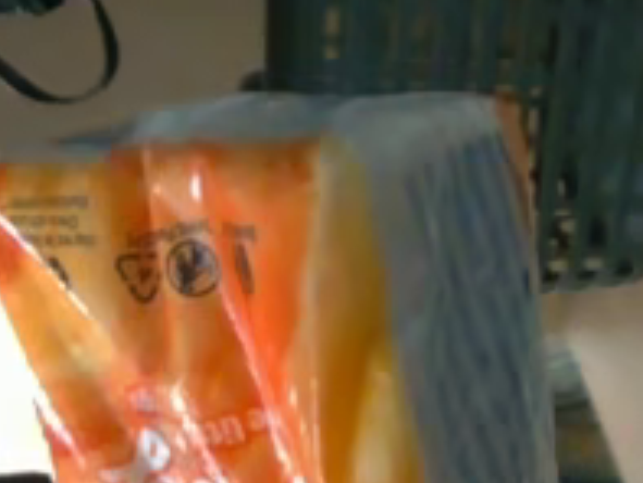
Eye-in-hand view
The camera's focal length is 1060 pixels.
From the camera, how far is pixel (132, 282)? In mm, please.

103mm

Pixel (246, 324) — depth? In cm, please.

9.6cm

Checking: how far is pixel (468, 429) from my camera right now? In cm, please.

9.5cm

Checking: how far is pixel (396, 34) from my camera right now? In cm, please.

56.3cm

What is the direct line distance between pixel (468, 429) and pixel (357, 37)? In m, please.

0.478m

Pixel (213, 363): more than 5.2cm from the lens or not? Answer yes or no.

Yes

